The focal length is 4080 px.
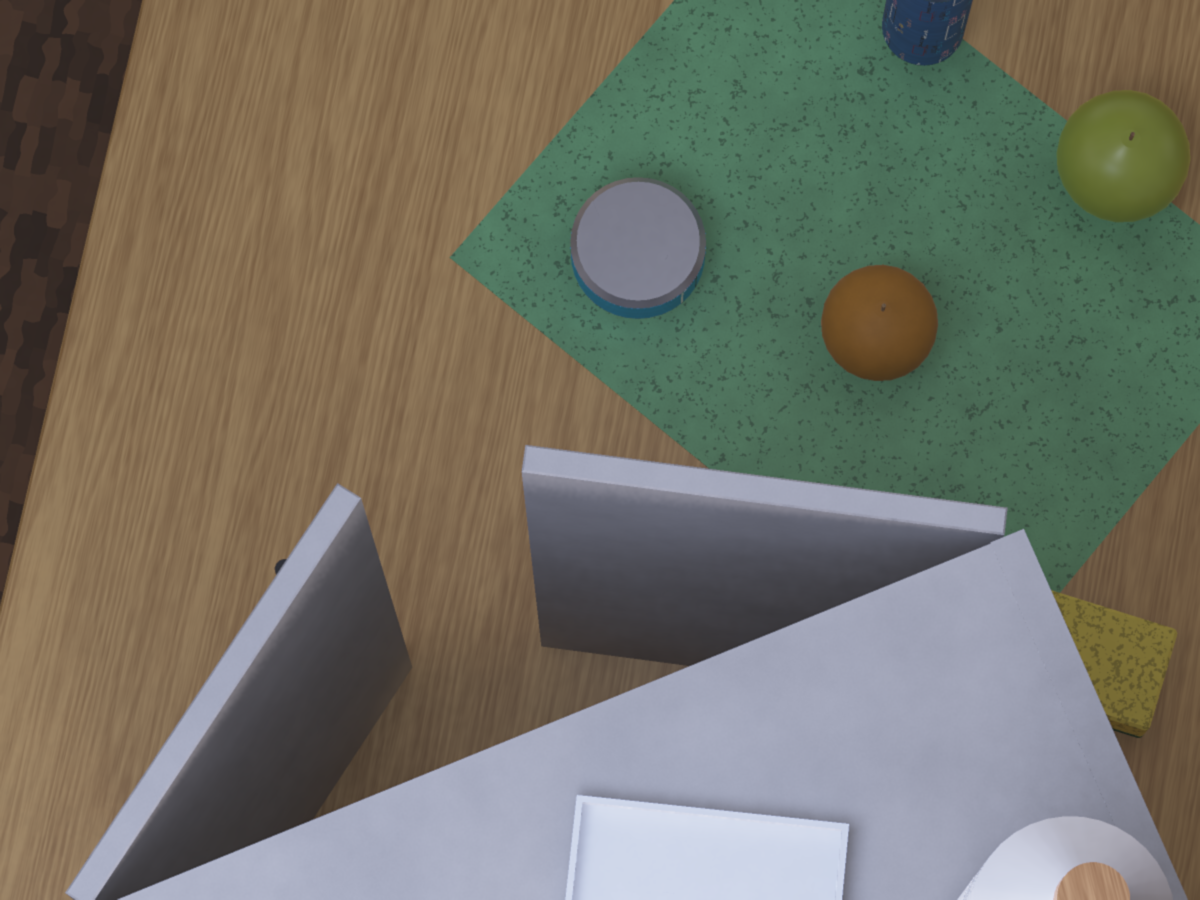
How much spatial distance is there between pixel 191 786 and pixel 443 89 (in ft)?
2.29

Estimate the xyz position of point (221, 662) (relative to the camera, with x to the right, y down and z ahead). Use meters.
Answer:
(-0.186, 0.105, 2.009)

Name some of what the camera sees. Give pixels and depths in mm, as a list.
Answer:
- can (638, 248): 2552 mm

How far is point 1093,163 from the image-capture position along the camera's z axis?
2.53m

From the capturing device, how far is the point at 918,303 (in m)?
2.52

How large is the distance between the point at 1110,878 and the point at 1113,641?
2.731 feet

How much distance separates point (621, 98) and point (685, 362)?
178 mm

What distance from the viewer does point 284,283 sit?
8.483 feet

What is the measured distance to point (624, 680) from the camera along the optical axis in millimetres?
2530

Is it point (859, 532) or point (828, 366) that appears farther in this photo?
point (828, 366)

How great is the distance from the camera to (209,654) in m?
2.53

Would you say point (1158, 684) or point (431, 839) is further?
point (1158, 684)

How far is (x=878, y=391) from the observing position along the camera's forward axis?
2.57m

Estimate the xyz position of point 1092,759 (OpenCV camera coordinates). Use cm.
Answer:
(24.1, 15.1, 199.6)

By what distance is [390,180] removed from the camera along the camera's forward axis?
8.530 feet

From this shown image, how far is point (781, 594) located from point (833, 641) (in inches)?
9.70

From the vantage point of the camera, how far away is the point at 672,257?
2551mm

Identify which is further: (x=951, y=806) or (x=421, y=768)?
(x=421, y=768)
